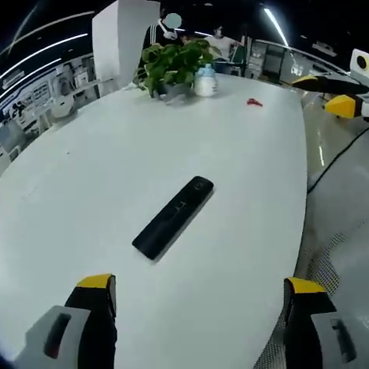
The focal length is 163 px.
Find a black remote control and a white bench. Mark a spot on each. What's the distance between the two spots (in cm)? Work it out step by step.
Black remote control: at (174, 217), depth ≈ 21.5 cm
White bench: at (85, 192), depth ≈ 25.4 cm
Gap across the image ≈ 19.1 cm
Depth gap = 25.4 - 21.5 = 3.9 cm
Distance = √(gap across the image² + depth gap²) = √(19.1² + 3.9²) = 19.5 cm
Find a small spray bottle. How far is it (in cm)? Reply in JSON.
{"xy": [206, 80], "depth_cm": 53.5}
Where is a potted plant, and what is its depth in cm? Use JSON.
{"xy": [171, 66], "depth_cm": 47.1}
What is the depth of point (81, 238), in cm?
19.6
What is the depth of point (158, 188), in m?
0.264
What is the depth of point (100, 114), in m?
0.519
